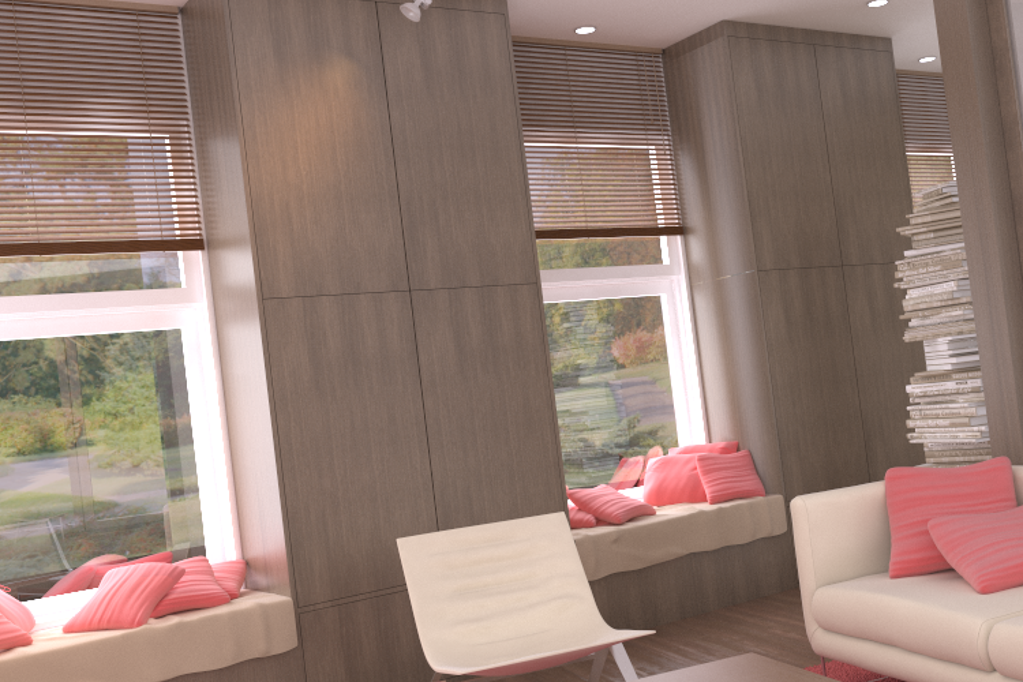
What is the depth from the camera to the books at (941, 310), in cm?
627.1
